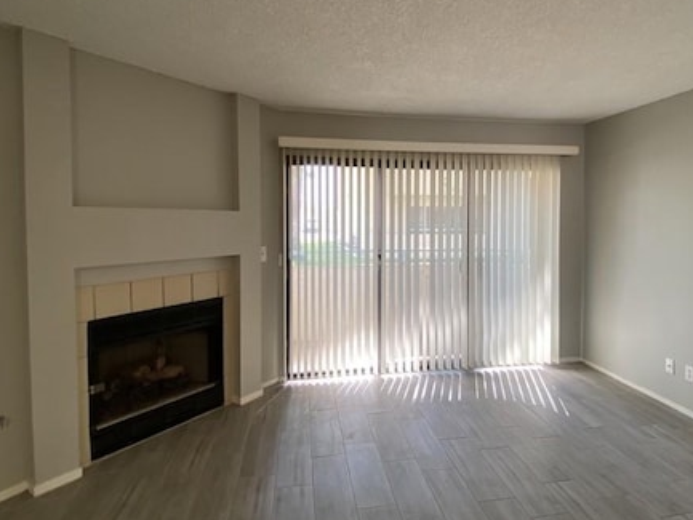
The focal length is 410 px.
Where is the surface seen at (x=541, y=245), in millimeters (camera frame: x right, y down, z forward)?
(2023, -158, 4005)

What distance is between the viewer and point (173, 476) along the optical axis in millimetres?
2551

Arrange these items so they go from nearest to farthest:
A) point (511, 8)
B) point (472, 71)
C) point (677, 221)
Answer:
point (511, 8), point (472, 71), point (677, 221)

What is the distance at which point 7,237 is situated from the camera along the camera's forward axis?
2268 millimetres

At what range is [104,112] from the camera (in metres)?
2.58

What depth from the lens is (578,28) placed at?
186 centimetres

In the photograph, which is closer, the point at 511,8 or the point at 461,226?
the point at 511,8

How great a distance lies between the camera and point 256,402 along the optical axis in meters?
3.49

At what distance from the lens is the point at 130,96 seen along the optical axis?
8.81 feet

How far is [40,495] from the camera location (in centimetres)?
242

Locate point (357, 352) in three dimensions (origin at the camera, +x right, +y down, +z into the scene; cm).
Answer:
(13, 86, 393)

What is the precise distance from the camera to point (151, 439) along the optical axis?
297cm

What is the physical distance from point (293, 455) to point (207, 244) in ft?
5.16

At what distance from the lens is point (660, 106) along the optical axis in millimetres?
3042

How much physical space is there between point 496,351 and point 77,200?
12.2 feet

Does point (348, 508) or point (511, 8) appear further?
point (348, 508)

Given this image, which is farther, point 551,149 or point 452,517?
point 551,149

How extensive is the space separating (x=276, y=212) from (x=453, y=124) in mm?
1897

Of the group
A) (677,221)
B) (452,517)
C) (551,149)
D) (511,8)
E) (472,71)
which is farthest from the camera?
(551,149)

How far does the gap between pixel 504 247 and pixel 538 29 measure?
7.82 feet

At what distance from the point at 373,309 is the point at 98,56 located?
2806mm

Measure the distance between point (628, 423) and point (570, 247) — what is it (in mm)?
1762

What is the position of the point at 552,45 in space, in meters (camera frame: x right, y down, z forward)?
(1.15, -1.20, 2.08)
